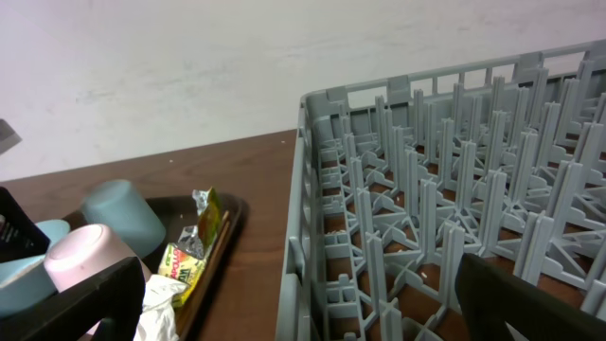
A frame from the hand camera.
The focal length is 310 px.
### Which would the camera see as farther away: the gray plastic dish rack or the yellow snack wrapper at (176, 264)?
gray plastic dish rack

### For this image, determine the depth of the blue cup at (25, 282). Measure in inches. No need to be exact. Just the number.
12

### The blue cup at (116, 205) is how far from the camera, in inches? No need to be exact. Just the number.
13

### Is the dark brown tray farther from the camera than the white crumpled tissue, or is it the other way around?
dark brown tray

